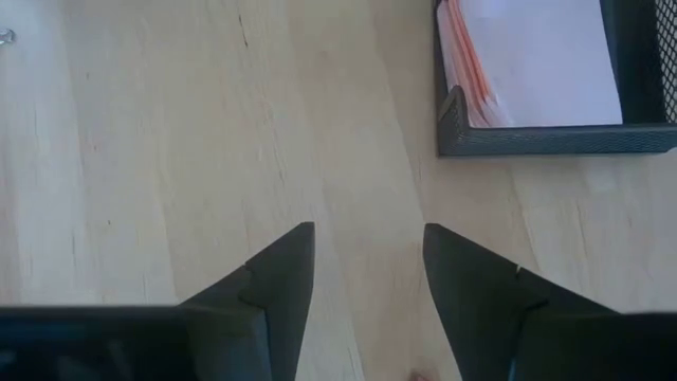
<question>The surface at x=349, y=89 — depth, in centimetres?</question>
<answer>19.4 centimetres or so.</answer>
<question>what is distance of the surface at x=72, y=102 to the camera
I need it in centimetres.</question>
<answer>Roughly 21.2 centimetres from the viewpoint.</answer>
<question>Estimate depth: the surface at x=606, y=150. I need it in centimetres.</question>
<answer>It's roughly 16.5 centimetres from the lens.</answer>
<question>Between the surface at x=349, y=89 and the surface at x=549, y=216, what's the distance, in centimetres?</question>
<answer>Estimated: 12.5 centimetres.</answer>
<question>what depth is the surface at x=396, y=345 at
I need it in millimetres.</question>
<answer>Depth: 172 millimetres.</answer>
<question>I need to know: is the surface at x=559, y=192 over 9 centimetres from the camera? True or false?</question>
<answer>true</answer>
